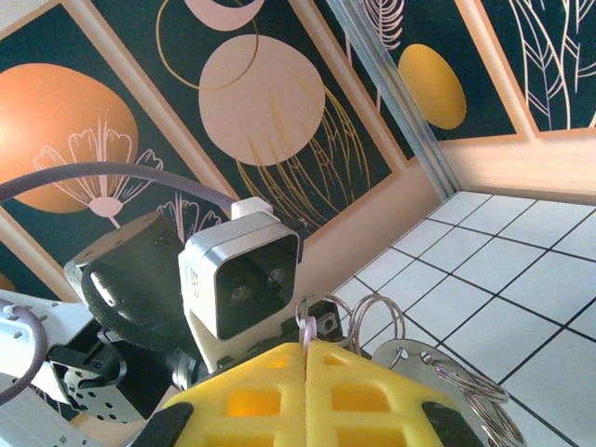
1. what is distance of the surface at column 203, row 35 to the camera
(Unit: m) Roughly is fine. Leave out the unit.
0.69
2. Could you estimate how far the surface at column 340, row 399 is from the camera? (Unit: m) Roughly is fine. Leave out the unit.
0.07
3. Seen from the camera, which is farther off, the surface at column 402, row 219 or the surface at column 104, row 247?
surface at column 402, row 219
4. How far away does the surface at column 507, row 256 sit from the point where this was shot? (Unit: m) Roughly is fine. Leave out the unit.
0.54
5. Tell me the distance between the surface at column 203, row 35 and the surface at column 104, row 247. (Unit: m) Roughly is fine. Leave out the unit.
0.60
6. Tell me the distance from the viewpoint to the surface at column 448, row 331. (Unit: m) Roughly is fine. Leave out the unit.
0.49
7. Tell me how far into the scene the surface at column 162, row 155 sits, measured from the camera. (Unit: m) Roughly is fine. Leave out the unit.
0.71
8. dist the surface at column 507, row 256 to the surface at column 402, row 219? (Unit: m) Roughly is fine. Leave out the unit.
0.31
